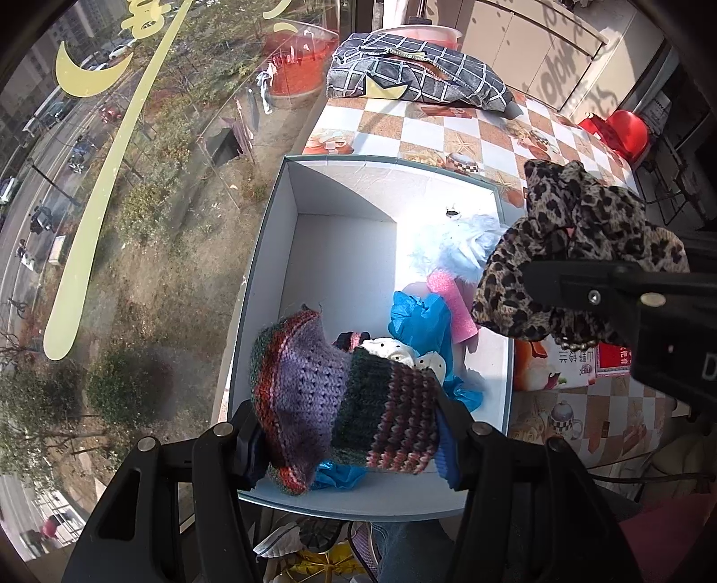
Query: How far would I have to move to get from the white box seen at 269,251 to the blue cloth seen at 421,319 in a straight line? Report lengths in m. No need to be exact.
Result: About 0.14 m.
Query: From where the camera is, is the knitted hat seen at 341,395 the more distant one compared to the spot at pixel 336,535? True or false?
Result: false
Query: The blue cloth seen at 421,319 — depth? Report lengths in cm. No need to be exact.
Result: About 23 cm.
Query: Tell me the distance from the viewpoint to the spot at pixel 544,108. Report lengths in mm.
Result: Approximately 390 mm.
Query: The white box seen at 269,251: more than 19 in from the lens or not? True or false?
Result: false
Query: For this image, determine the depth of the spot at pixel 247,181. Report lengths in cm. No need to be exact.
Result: I'd estimate 124 cm.
